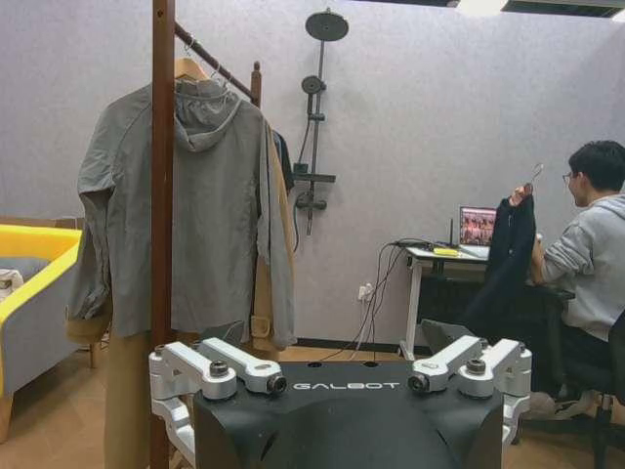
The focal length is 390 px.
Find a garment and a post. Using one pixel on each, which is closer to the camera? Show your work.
Garment: pixel (584, 261), depth ~ 138.6 cm
Post: pixel (161, 268), depth ~ 95.2 cm
Depths: 95.2 < 138.6
Answer: post
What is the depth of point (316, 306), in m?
2.519
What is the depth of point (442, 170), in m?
2.408
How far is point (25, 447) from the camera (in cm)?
143.5
